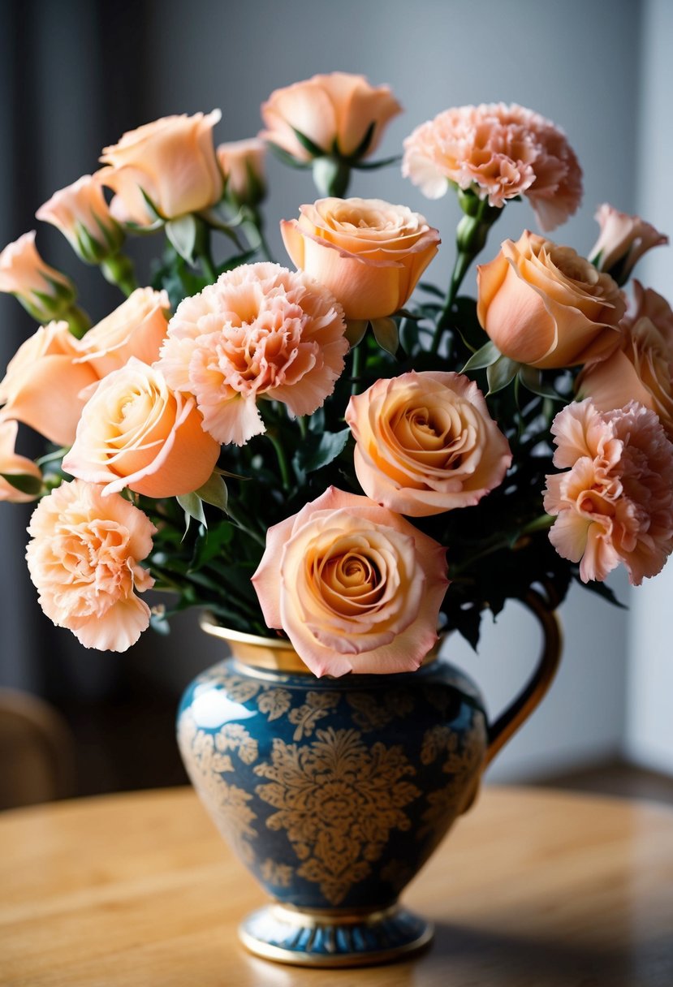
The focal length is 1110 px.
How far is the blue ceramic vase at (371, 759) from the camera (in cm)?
72.3
